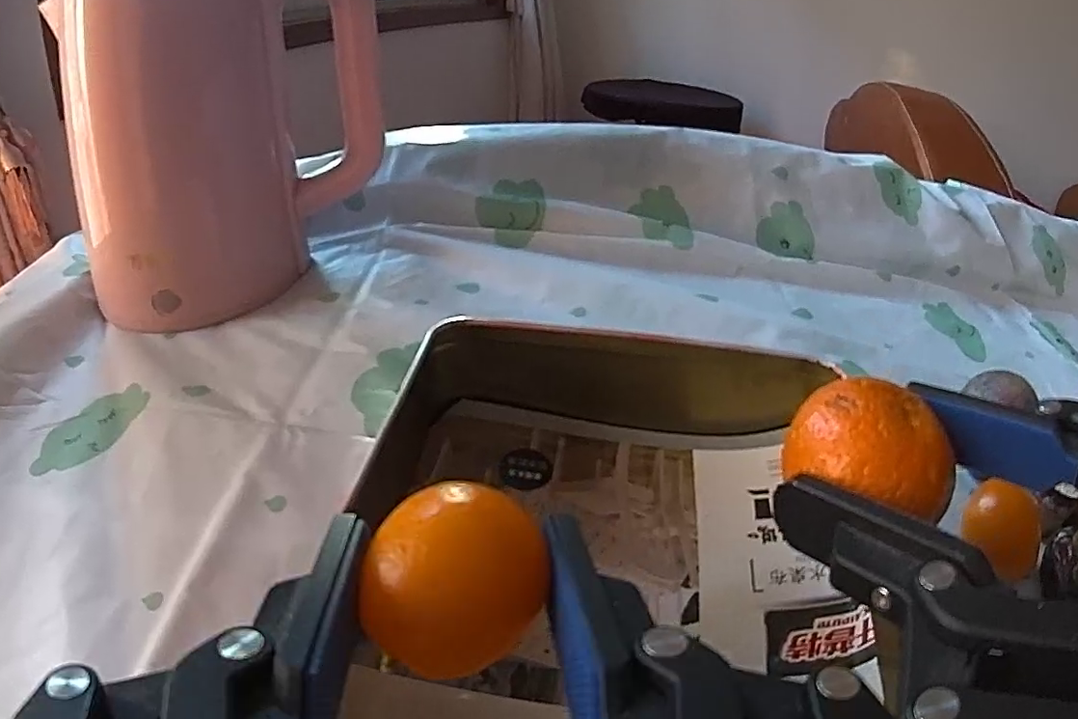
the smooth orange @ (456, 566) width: 3.3 cm
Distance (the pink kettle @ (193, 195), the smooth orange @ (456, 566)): 26.0 cm
